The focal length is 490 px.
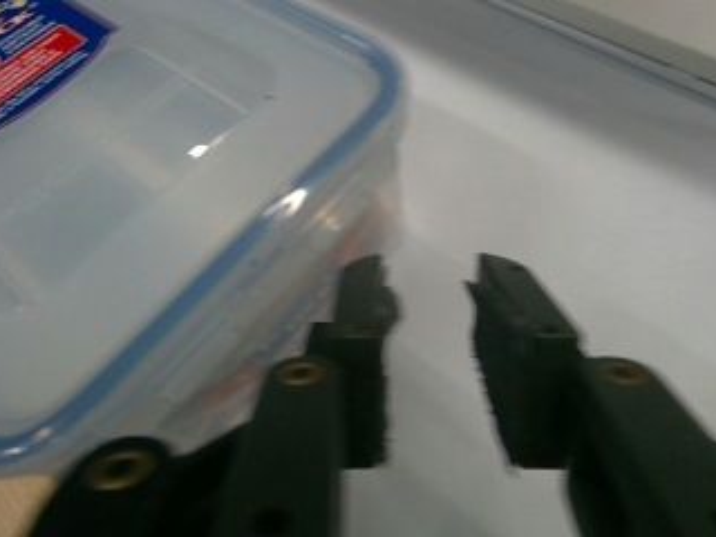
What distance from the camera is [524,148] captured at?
182mm

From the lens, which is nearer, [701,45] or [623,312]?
[623,312]

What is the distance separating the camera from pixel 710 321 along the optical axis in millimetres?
142

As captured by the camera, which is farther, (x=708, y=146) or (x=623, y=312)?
(x=708, y=146)

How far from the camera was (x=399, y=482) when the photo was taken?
139 mm

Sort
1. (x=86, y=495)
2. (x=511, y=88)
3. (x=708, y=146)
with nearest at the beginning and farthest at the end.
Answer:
(x=86, y=495) < (x=708, y=146) < (x=511, y=88)

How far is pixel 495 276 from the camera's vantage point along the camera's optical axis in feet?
0.303

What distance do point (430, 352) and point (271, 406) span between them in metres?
0.096

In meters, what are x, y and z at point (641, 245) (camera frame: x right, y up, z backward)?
(0.095, 0.008, -0.156)

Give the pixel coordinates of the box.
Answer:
(126, 211)

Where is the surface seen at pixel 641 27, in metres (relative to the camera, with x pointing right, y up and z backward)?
(0.108, 0.092, -0.178)

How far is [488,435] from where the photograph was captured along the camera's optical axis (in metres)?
0.140

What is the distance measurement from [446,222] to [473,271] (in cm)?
2.2

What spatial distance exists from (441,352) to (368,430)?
79 mm

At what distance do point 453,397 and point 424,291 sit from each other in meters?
0.036

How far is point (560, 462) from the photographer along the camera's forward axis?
0.076 meters

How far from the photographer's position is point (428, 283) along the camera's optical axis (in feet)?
0.541

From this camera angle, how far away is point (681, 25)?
175mm
